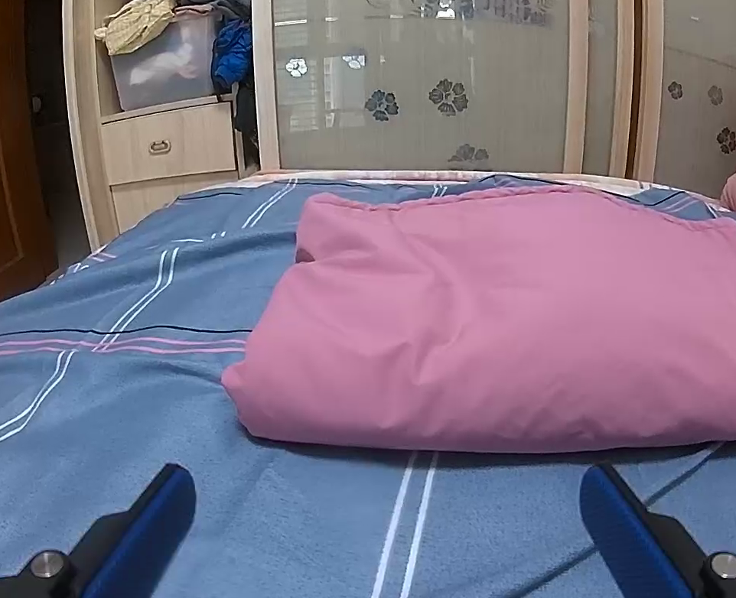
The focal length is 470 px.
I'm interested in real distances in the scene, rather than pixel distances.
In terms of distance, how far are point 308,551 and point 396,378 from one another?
0.362 ft

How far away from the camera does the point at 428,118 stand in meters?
1.109

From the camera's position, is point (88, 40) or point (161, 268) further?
point (88, 40)

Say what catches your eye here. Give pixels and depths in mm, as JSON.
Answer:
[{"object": "bed", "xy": [1, 458], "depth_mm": 239}, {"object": "plastic storage box", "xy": [163, 60], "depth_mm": 1101}, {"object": "folded pink garment", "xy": [538, 336], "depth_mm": 280}, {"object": "wardrobe", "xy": [461, 0], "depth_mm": 968}]

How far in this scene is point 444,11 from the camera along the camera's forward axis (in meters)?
0.984

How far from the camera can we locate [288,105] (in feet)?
3.608

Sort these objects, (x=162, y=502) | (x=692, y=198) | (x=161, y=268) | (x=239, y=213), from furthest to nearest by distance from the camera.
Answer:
(x=692, y=198) > (x=239, y=213) > (x=161, y=268) > (x=162, y=502)

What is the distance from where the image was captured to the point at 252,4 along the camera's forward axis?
978 millimetres

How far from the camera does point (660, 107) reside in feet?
3.376

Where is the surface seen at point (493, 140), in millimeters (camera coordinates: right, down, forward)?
(315, -408, 1121)

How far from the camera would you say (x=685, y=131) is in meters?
1.047

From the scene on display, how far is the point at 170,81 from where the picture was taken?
1128mm

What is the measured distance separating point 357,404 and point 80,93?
50.76 inches

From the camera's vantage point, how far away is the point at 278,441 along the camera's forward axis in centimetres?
28.7

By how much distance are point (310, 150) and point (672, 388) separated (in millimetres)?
1056

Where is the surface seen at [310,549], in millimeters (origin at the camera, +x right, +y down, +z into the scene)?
(-30, 125, 212)

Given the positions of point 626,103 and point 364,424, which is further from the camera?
point 626,103

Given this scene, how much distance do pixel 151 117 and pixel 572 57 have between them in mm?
1125
